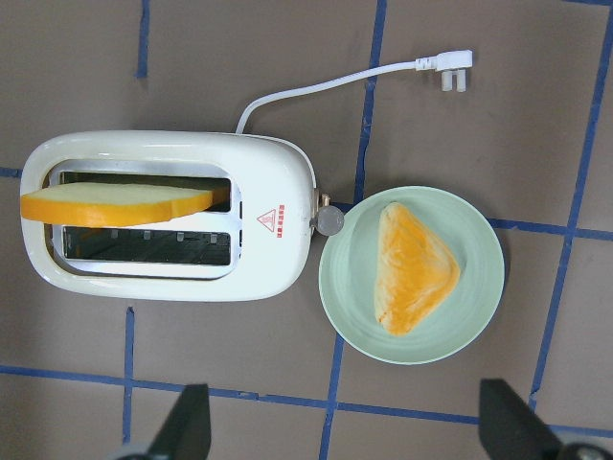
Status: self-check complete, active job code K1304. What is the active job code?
The active job code is K1304.

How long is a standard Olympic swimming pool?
50 metres

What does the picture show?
A white toaster with a bread slice sticking out of one slot sits on a tiled surface beside a pale green plate holding a golden, roughly triangular piece of food.

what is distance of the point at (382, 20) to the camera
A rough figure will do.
approximately 46 centimetres

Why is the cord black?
It isn't; the cord is white.

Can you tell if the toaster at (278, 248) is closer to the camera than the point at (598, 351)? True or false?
true

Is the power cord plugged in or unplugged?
Unplugged

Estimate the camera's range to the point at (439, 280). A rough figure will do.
approximately 46 centimetres

